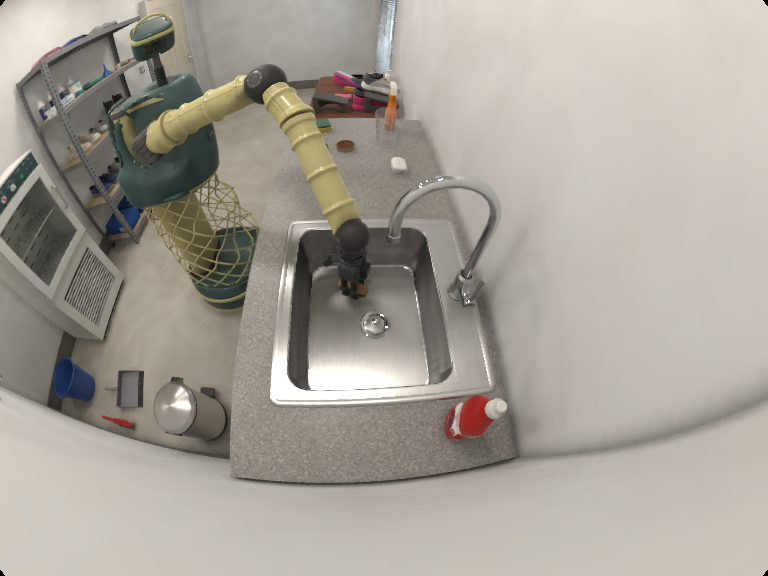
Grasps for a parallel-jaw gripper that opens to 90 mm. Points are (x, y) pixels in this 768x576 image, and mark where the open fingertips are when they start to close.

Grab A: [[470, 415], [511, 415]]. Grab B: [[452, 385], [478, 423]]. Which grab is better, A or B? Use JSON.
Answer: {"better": "A", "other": "misses"}

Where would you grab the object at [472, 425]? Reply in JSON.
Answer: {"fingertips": [[479, 391], [504, 429]]}

